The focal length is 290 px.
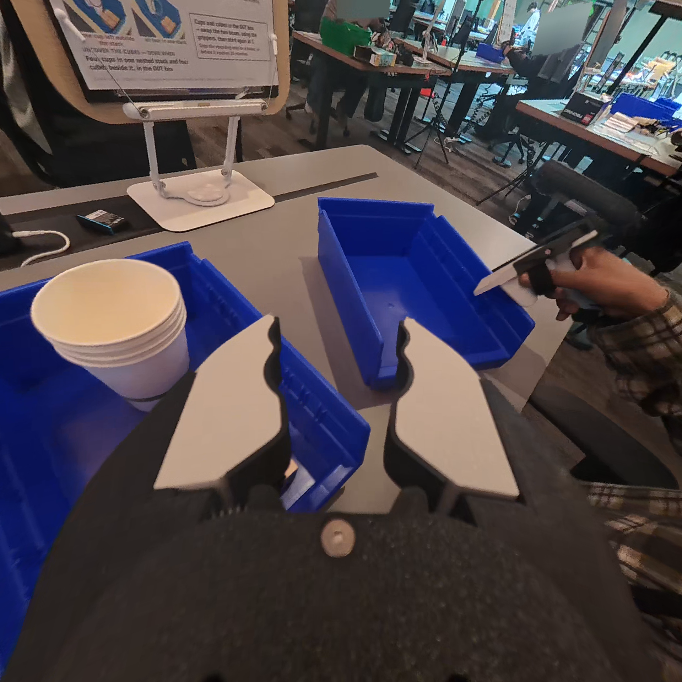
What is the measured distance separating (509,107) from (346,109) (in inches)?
94.80

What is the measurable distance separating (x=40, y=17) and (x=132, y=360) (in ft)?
1.232

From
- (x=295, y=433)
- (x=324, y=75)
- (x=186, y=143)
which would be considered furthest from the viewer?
(x=324, y=75)

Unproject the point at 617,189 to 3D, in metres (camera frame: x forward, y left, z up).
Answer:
(1.427, -1.381, 0.757)

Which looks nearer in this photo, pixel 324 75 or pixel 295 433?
pixel 295 433

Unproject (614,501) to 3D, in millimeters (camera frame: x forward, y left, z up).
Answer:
(342, -327, -192)

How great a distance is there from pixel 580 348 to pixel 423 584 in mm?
2145

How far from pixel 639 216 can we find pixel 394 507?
0.449 meters

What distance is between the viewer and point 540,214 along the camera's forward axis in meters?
1.752

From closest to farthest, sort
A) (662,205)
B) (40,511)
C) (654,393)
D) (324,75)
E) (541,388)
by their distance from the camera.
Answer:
(40,511), (654,393), (541,388), (662,205), (324,75)

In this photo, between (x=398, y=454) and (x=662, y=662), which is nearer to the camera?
(x=398, y=454)

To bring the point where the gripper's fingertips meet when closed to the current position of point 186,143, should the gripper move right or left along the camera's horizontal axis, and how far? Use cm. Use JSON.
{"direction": "left", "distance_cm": 65.7}

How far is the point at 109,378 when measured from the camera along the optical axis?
0.742ft

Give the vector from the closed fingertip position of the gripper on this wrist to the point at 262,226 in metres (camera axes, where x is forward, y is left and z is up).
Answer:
(0.392, 0.146, 0.205)

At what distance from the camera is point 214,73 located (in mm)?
408

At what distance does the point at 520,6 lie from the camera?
457.9cm

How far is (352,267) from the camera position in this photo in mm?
511

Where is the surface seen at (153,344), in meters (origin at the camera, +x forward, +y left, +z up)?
(0.213, 0.140, -0.002)

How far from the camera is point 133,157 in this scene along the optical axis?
3.644 ft

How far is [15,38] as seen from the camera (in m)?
0.714

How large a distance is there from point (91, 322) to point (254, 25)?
494 mm

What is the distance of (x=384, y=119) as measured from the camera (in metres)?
3.701

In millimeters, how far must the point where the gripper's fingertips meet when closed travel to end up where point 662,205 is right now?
2098

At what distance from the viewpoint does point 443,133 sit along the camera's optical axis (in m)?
3.665

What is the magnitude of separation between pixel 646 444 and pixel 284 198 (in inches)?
74.59

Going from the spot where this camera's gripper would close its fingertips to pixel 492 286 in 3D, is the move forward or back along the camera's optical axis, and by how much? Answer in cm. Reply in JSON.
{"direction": "forward", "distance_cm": 22.7}

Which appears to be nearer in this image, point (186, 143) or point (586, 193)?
point (586, 193)
